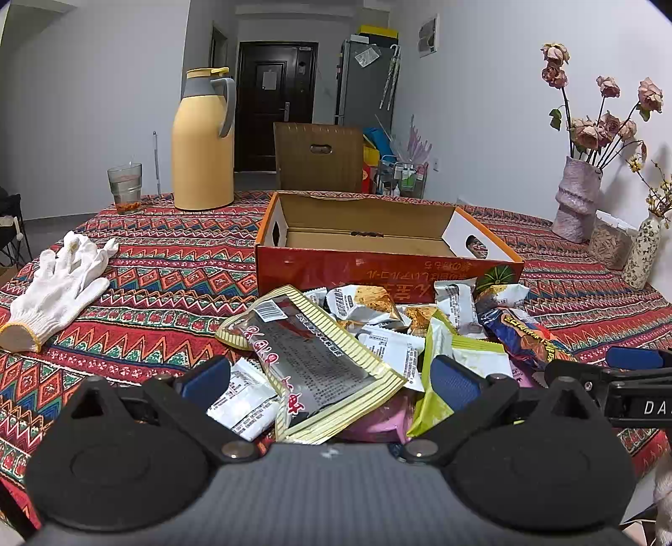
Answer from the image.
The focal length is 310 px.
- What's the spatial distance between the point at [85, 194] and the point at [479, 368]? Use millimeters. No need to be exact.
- 3541 mm
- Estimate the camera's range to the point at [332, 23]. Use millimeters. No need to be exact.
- 3503 mm
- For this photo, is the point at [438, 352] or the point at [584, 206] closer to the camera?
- the point at [438, 352]
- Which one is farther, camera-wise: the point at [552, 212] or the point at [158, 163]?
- the point at [158, 163]
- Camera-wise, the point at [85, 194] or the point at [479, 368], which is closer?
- the point at [479, 368]
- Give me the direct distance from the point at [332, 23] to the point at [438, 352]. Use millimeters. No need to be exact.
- 5056 mm
